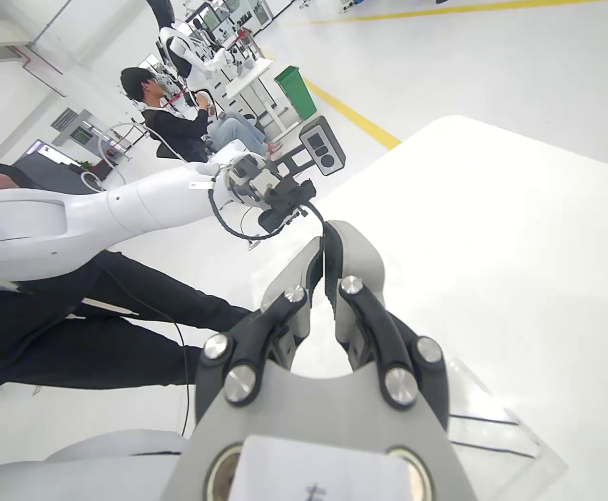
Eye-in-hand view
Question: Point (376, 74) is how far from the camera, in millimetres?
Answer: 2205 millimeters, roughly.

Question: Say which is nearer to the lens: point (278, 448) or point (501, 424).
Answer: Looks like point (278, 448).

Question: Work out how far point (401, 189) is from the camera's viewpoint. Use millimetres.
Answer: Looks like 430 millimeters.

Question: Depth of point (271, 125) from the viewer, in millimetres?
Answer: It's about 2814 millimeters away.

